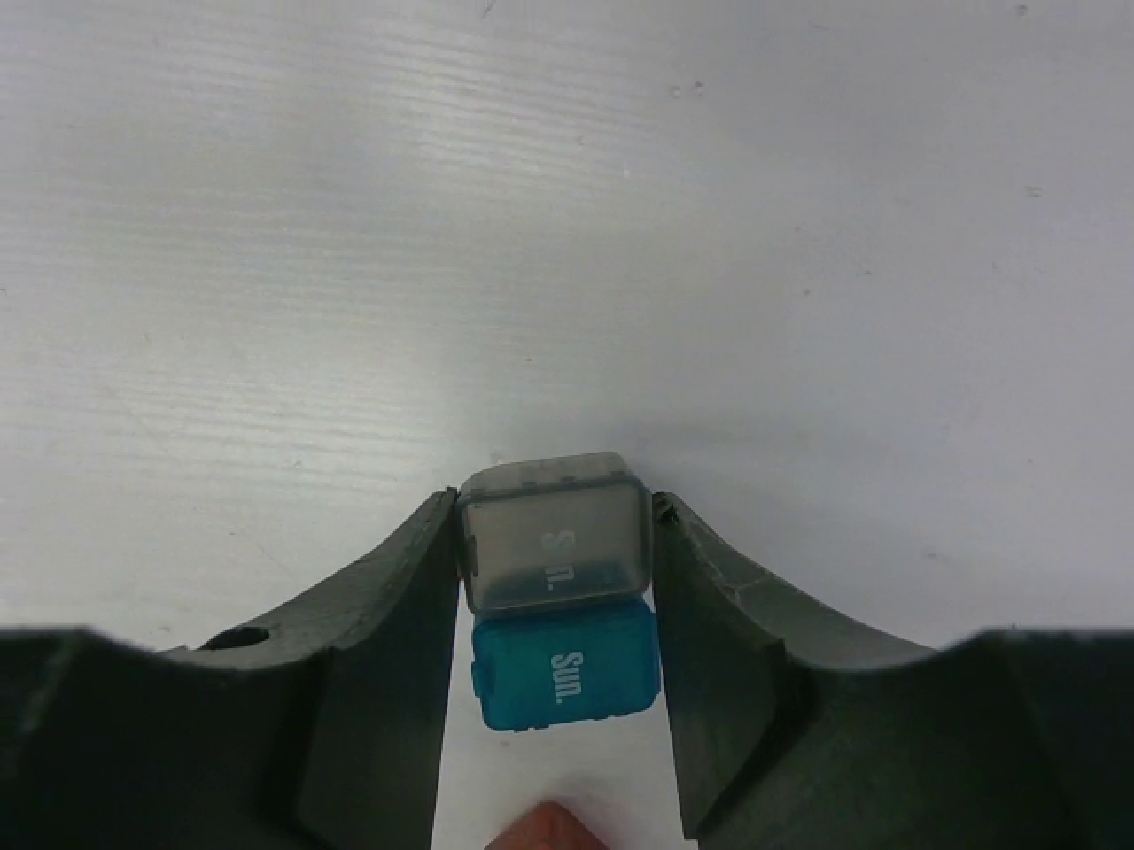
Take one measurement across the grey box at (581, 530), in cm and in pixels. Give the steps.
Actual size: about 3.7 cm
Endpoints: (464, 544), (649, 522)
Apparent size = sqrt((649 - 464)^2 + (544 - 522)^2) = 186 px
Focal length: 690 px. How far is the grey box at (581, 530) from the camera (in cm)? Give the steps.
Depth = focal length * actual size / apparent size = 690 * 3.7 / 186 = 13.7 cm
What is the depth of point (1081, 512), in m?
0.192
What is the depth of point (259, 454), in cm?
18.1
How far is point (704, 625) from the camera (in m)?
0.095
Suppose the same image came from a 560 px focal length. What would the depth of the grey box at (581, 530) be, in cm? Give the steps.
Depth = focal length * actual size / apparent size = 560 * 3.7 / 186 = 11.1 cm
